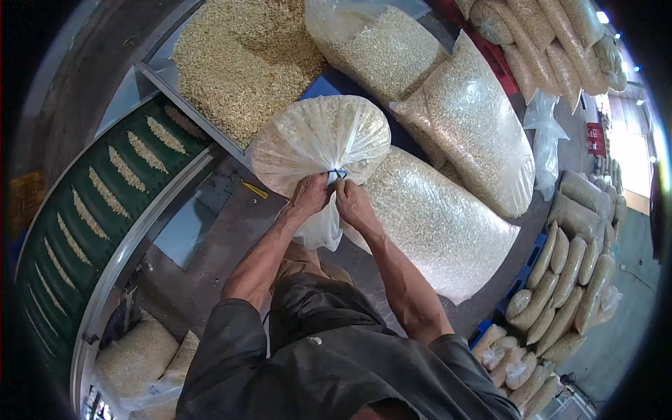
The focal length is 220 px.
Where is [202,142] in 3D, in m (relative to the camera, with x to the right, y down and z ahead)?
(-0.908, -0.456, 1.181)

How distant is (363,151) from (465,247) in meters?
0.603

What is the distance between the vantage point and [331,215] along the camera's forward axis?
0.567 m

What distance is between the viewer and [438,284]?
89.4cm

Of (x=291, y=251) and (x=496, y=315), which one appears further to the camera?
(x=496, y=315)

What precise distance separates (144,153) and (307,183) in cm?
118.7

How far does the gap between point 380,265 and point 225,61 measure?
1.482 meters

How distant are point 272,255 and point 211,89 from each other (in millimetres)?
1050

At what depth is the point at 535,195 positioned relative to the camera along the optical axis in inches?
62.23

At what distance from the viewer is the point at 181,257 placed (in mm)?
1183

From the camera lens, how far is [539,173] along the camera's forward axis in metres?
1.522

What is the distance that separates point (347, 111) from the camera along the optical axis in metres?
0.554

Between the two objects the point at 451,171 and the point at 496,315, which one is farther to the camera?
the point at 496,315

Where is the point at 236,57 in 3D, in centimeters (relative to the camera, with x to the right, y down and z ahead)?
(-68.3, -103.7, 106.4)

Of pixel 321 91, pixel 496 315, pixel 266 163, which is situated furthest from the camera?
pixel 496 315

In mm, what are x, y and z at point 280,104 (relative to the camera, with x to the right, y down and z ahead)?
(-306, -563, 1015)

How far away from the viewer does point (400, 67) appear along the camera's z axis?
76.1 centimetres

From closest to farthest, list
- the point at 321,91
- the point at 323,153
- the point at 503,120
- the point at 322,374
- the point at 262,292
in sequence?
the point at 322,374
the point at 262,292
the point at 323,153
the point at 503,120
the point at 321,91

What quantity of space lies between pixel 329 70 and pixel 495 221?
1113 mm

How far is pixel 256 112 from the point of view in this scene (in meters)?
1.007

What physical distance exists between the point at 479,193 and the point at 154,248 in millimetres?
2003

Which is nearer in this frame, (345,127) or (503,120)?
(345,127)

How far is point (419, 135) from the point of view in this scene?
0.924m
